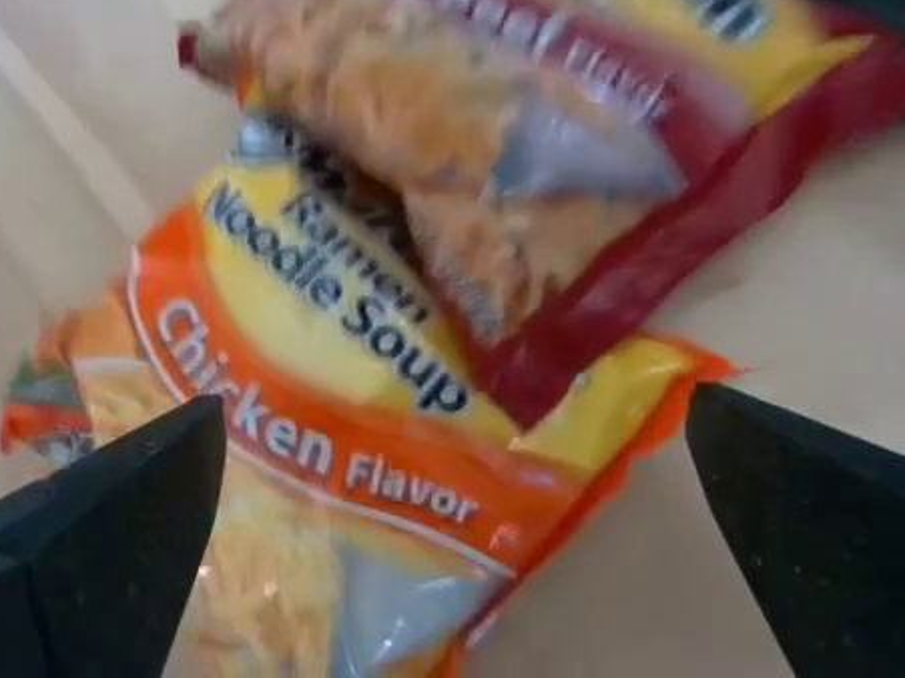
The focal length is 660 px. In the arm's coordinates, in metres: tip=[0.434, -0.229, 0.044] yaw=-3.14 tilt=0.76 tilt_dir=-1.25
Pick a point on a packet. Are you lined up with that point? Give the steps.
Packet: at (402, 504)
Going straight down, the gripper lands at: (464, 439)
Offset right in the image: about -0.011 m
Offset up in the image: about -0.011 m
Image right, in the arm's axes = (cos(yaw), sin(yaw)) = (cos(-3.14), sin(-3.14)) = (-1.000, -0.002)
Image up, in the arm's axes = (-sin(yaw), cos(yaw)) = (0.002, -1.000)
Move = offset right * image right + offset up * image up = -0.011 * (-1.000, -0.002) + (-0.011) * (0.002, -1.000) = (0.011, 0.011) m
New position = tip + move = (0.434, -0.229) + (0.011, 0.011) = (0.445, -0.218) m
Length of the move = sqrt(0.011^2 + 0.011^2) = 0.016 m
Lined up (within 0.02 m)? 0.016 < 0.02, so yes
